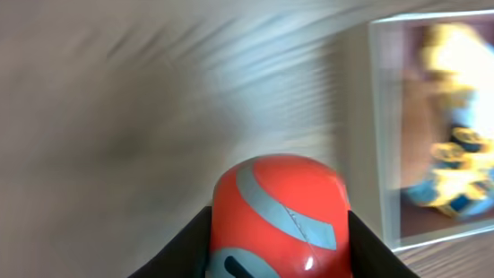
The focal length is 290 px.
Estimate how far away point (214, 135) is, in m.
0.290
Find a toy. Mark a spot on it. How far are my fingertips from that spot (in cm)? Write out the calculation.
Where the fingertips would meet: at (277, 220), depth ≈ 9.5 cm
Toy: at (492, 91), depth ≈ 27.5 cm
Forward = object depth - fingertip depth = 27.5 - 9.5 = 18.0 cm
Right of the fingertips ≈ 20.3 cm
Down from the fingertips ≈ -5.9 cm
Total distance = √(forward² + right² + down²) = √(18.0² + 20.3² + (-5.9)²) = 27.8 cm
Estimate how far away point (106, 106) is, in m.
0.265
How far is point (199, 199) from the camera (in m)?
0.296
